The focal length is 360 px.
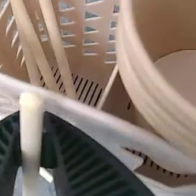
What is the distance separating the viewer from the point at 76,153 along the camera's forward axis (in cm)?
10.8

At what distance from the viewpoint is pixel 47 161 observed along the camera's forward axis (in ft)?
0.390

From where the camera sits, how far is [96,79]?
0.252 m

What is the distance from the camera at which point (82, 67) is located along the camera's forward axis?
0.809ft

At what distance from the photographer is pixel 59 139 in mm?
115

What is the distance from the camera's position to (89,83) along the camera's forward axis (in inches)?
10.07

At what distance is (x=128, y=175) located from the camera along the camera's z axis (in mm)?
100

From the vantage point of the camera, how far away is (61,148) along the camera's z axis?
11.1 cm
